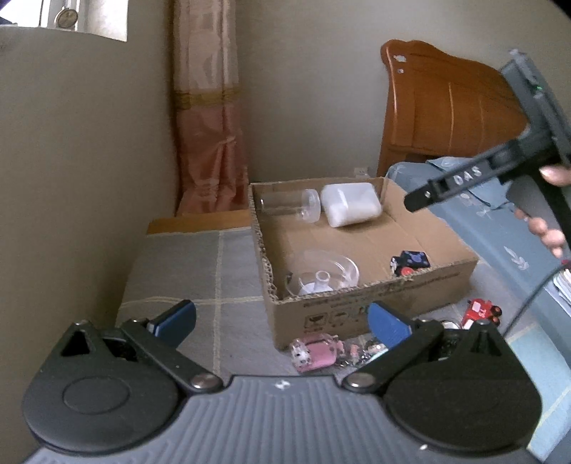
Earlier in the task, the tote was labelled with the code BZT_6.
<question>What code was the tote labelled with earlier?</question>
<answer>BZT_6</answer>
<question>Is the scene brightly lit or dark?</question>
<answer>Brightly lit</answer>
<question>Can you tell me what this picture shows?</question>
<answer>Black gripper fingers reach toward an open cardboard box holding whitish plastic containers, with more small items on the surface in front of it and a wooden chair behind.</answer>
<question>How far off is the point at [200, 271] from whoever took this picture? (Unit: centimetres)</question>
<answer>Somewhere near 34.3 cm.</answer>
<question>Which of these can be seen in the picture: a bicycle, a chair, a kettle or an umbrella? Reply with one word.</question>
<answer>Chair</answer>
